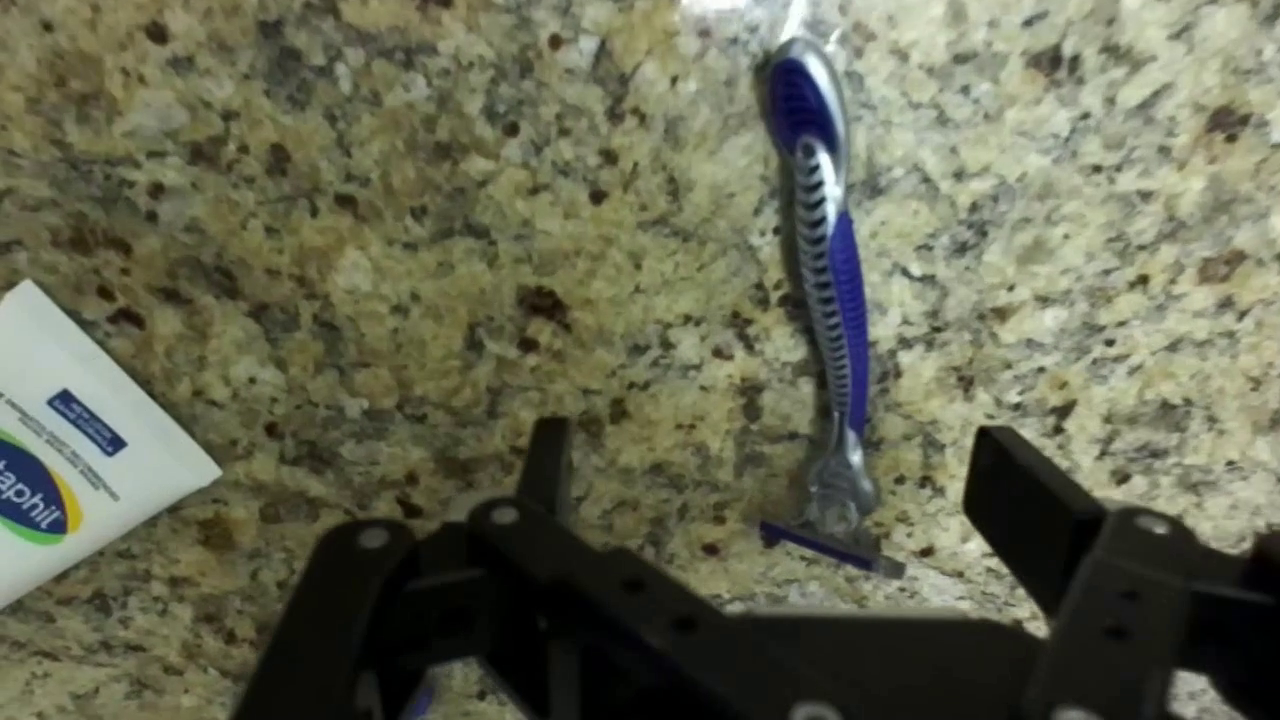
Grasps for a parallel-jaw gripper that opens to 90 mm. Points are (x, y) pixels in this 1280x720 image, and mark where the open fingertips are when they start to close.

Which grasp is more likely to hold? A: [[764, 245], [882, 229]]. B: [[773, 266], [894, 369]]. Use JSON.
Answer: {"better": "A", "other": "slips"}

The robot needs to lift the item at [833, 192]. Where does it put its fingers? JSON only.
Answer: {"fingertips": [[761, 332], [907, 301]]}

